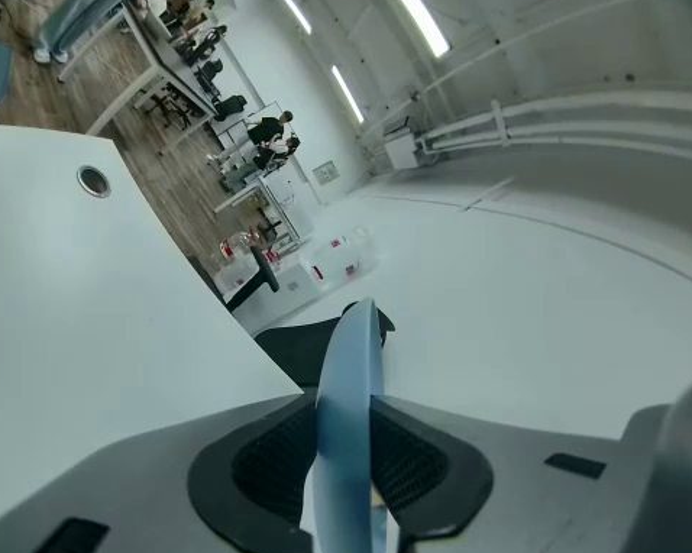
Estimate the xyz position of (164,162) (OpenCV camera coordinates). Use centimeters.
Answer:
(-191.3, -125.5, 178.8)

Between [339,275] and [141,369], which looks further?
[339,275]

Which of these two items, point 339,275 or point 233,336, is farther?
point 339,275

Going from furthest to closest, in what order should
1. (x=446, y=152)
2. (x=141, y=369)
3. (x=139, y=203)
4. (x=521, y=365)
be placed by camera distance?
(x=446, y=152) → (x=521, y=365) → (x=139, y=203) → (x=141, y=369)

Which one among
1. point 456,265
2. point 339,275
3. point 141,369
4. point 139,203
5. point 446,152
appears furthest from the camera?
point 446,152

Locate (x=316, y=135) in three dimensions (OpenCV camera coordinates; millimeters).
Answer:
(-685, -3431, 4819)

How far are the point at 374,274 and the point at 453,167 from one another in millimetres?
2508

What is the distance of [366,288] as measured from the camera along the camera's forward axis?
4.265 feet

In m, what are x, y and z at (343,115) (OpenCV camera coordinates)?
(-0.019, -3.972, 4.761)

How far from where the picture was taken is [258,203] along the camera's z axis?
492.4 centimetres

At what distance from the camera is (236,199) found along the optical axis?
8.321 feet

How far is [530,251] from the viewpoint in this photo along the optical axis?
888 millimetres

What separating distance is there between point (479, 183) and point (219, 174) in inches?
156.06

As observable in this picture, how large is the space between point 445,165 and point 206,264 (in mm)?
3450

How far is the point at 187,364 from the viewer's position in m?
0.257

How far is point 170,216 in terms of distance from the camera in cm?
154.6

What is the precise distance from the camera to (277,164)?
354.0 cm

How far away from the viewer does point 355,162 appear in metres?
5.331

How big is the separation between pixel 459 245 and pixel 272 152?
348.9 centimetres

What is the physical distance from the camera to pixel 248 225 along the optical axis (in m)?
3.614

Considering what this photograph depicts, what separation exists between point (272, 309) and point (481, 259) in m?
1.271

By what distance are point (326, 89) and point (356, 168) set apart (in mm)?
2115

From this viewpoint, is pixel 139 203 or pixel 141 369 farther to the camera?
pixel 139 203
